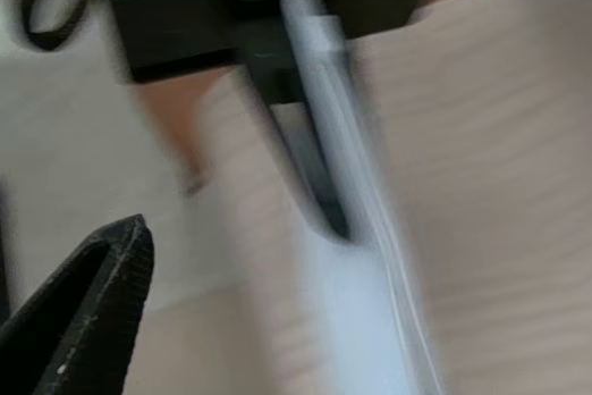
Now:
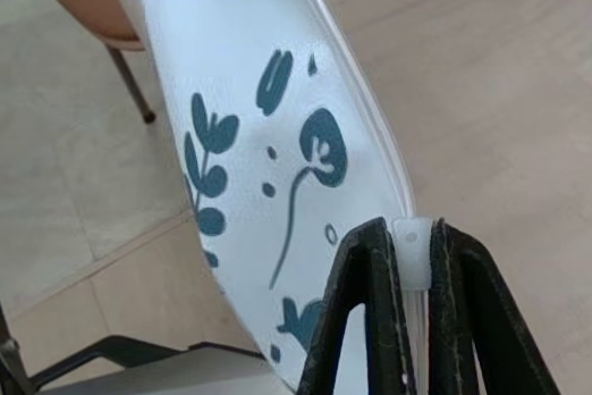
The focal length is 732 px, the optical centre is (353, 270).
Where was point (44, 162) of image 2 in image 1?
[78, 211]
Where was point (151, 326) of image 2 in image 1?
out of view
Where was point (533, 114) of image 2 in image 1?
out of view
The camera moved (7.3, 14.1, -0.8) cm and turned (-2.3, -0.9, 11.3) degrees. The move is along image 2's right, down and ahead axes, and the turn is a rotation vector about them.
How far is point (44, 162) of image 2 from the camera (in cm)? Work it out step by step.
Match in image 1: (78, 211)
Lens distortion: small
Corrected for the turn = (78, 211) rotated by (2.3, 0.9, -11.3) degrees = (81, 236)
Disparity in y = 236 − 162 = 74 px
Pixels from centre = 236 − 270 = -34 px
Depth = (focal length × move down − pixels from centre × move ahead) / disparity = (732 × 14.1 − (-34) × (-0.8)) / 74 = (10321.2 − 27.2) / 74 = 10294 / 74 = 139.1 cm
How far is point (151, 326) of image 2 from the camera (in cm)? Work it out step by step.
Match in image 1: out of view, so can't triangulate
Depth by eye ≈ 117.7 cm
